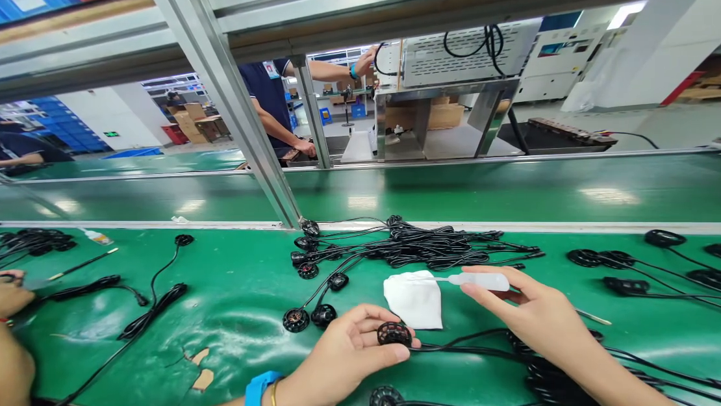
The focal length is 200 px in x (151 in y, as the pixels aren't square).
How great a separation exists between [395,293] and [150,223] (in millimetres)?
778

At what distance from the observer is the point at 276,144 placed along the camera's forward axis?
47.76 inches

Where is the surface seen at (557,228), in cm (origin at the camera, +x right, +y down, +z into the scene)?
(41.5, 7.2, 48.3)

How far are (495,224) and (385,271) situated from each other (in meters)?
0.290

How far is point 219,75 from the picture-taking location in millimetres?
251

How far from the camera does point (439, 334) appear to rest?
11.50 inches

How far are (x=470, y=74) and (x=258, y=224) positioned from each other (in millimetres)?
843

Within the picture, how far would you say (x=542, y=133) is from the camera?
1.156m

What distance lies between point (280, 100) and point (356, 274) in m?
1.215

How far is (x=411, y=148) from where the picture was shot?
99.4 cm

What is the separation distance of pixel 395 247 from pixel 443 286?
0.356 feet

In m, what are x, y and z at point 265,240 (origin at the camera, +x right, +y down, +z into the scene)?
(-0.235, 0.124, 0.476)

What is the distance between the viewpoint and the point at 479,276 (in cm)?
26.4

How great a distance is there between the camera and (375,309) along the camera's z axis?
0.845ft

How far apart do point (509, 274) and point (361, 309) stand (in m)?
0.187

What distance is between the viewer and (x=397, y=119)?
1.217 m

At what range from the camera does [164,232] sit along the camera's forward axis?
0.549m

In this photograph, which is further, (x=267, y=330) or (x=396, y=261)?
(x=396, y=261)

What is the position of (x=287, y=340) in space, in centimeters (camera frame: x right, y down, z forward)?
(-10.6, 26.5, 27.8)
